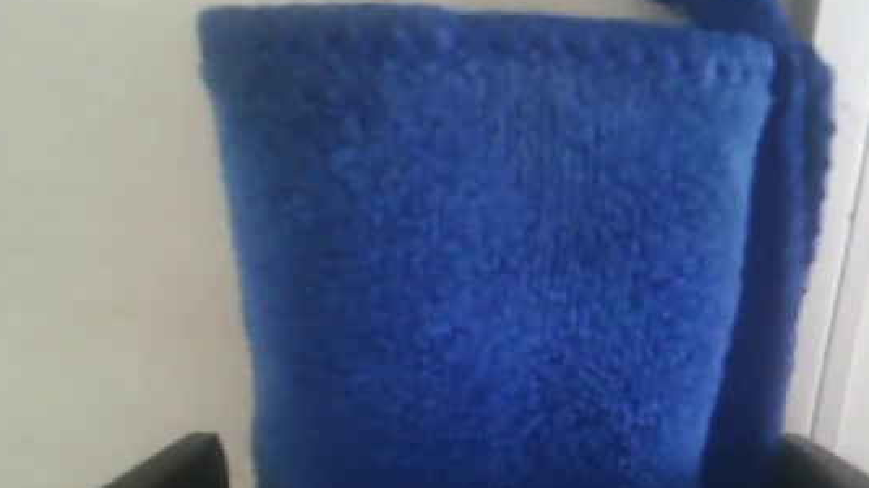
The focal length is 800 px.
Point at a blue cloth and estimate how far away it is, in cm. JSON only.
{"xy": [524, 231], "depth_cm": 8.7}
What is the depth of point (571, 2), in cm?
11.6
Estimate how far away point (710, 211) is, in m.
0.089
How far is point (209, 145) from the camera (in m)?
0.124
